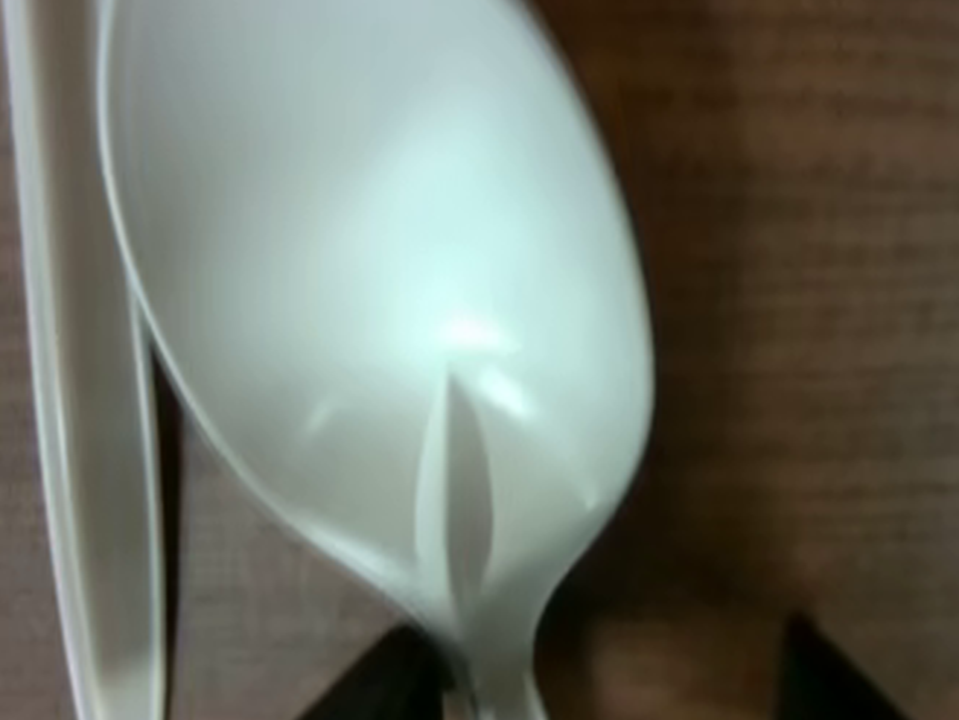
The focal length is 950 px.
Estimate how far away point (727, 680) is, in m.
0.10
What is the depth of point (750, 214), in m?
0.08
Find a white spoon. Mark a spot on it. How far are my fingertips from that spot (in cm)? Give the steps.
Where the fingertips would meet: pixel (604, 670), depth: about 9.5 cm
White spoon: pixel (371, 220), depth: about 7.5 cm
Forward = object depth - fingertip depth = 7.5 - 9.5 = -2.0 cm
Right of the fingertips: about -1.8 cm
Down from the fingertips: about -4.3 cm
Total distance = sqrt(forward^2 + right^2 + down^2) = sqrt((-2.0)^2 + (-1.8)^2 + (-4.3)^2) = 5.1 cm
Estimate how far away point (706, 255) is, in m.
0.08
